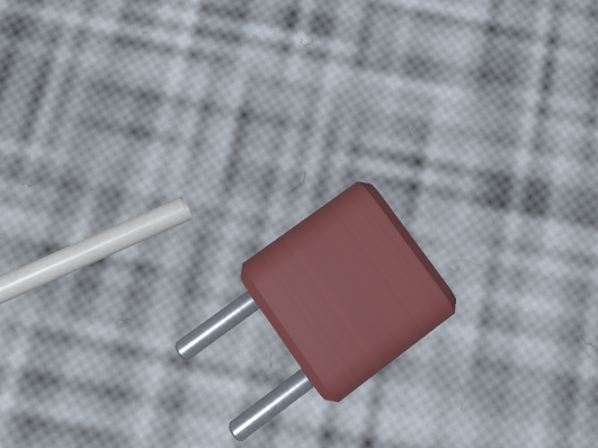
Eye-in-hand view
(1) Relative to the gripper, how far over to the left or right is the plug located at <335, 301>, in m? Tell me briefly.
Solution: Approximately 0.006 m right.
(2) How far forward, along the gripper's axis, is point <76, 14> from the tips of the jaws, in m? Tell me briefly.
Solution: Point <76, 14> is 0.071 m ahead.
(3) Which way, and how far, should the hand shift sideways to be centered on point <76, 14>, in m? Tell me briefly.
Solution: Maybe 0.054 m left.
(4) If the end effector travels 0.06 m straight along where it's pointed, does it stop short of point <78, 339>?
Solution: no
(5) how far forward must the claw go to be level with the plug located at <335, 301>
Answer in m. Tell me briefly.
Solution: I'd say 0.022 m.
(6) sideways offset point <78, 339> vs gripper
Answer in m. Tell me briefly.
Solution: Close to 0.049 m left.
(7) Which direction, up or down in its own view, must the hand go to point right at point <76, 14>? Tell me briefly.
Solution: The gripper should go up.
